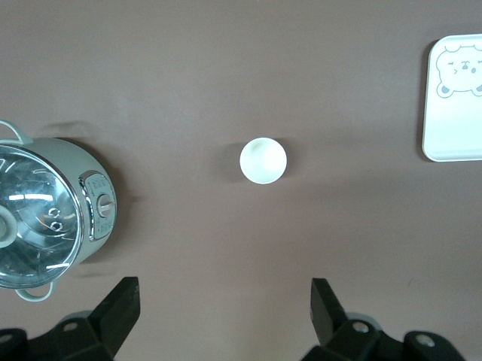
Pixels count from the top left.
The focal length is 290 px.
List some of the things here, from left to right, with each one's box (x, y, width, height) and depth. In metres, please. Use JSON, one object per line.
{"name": "electric cooking pot", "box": [0, 120, 117, 182], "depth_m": 0.495}
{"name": "white round cup", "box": [239, 138, 48, 46], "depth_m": 0.495}
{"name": "white rectangular tray", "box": [423, 35, 59, 127], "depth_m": 0.540}

